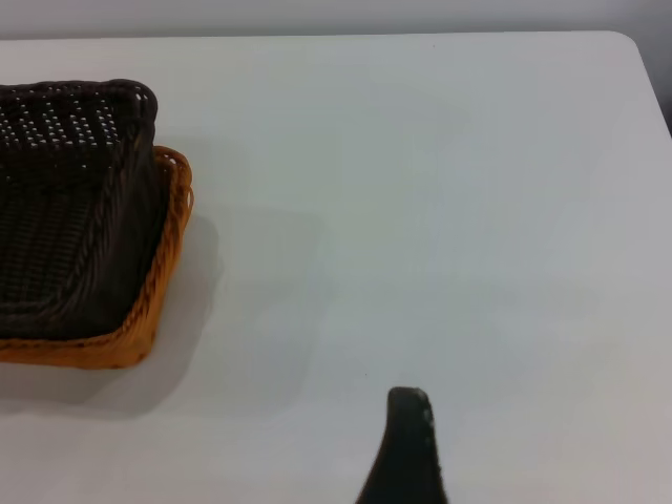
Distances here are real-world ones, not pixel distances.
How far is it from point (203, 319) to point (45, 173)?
0.210 meters

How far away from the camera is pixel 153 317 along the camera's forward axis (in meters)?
0.490

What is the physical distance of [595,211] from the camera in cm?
57.5

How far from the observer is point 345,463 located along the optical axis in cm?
46.5

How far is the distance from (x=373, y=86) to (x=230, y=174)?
0.182 meters

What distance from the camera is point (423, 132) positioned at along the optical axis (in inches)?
25.04

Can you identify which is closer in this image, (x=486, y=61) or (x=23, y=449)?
(x=23, y=449)

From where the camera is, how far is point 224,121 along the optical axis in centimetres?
65.5

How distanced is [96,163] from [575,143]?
0.450m

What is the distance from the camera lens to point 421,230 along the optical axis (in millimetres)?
572

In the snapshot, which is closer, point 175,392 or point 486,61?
point 175,392

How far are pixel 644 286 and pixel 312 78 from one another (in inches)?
15.08

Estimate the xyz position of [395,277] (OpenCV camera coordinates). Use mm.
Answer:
(56, 17, 547)

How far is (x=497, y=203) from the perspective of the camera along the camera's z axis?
1.919 ft

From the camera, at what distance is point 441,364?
1.648ft

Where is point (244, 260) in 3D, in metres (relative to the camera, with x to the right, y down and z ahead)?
(-0.076, 0.003, 0.563)

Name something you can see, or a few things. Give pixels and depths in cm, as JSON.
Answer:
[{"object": "baskets", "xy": [75, 210], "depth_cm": 58.8}]
